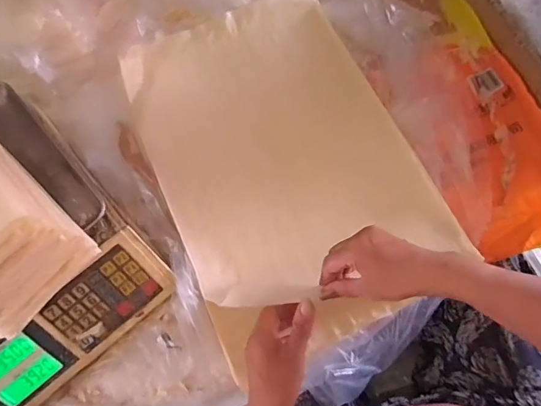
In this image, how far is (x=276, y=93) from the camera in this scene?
61.7 centimetres

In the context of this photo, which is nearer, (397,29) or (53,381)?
(53,381)

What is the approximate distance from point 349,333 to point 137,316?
250 millimetres

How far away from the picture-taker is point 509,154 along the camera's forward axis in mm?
588

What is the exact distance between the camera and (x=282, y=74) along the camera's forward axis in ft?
2.046

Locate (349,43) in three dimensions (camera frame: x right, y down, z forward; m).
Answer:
(0.125, -0.249, 0.640)

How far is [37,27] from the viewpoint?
1.800 feet

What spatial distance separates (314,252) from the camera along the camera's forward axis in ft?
1.729

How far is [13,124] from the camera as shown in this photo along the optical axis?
498mm

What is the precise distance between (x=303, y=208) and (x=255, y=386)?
23.9 cm

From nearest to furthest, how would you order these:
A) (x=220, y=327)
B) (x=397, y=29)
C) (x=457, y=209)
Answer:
(x=220, y=327) < (x=457, y=209) < (x=397, y=29)

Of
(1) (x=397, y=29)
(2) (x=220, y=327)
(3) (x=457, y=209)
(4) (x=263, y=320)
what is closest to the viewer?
(4) (x=263, y=320)

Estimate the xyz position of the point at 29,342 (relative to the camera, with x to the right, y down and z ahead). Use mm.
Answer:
(-255, 148, 452)

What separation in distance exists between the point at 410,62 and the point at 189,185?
0.365m

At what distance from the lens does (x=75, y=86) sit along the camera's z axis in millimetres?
623

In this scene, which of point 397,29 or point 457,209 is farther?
point 397,29

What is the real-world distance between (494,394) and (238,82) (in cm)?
54.2

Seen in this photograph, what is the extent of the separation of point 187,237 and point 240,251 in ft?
0.223

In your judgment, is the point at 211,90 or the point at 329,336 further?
the point at 211,90

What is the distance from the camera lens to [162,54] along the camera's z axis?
62.0cm

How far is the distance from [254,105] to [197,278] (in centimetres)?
26.1

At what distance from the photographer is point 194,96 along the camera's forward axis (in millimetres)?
596

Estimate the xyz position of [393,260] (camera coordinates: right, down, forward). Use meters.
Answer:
(0.115, 0.054, 0.379)
